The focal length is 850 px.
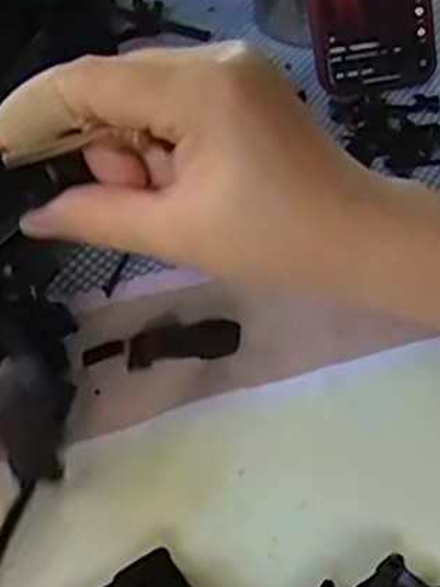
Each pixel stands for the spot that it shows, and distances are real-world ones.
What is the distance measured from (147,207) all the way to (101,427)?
0.391ft

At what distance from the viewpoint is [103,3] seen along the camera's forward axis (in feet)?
1.923

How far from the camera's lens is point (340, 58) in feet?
1.675

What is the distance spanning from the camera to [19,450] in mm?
317

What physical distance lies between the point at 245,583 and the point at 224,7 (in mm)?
438

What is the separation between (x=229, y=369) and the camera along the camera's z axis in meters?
0.361

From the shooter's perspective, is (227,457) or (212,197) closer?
(212,197)

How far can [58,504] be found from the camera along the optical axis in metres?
0.316

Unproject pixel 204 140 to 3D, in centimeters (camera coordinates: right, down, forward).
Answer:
(-0.4, -4.4, 24.6)

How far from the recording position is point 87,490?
32.0 cm

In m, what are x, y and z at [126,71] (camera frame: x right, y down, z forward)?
(-0.027, -0.064, 0.246)

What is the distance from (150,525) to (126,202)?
11.8 cm

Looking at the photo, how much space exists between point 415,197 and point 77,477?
0.161 m

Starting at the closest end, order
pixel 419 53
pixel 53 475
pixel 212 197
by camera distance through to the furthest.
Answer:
pixel 212 197, pixel 53 475, pixel 419 53

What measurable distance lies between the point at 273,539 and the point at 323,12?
1.069 feet

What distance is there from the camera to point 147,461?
326 mm

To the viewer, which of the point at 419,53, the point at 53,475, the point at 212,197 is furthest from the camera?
the point at 419,53

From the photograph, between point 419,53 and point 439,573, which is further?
point 419,53

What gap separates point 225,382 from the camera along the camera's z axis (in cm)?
35.9

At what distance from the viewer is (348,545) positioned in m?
0.299

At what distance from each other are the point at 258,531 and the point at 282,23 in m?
0.368

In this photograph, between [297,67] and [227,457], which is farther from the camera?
[297,67]

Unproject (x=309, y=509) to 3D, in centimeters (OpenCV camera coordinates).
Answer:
(3.2, 7.7, 30.8)
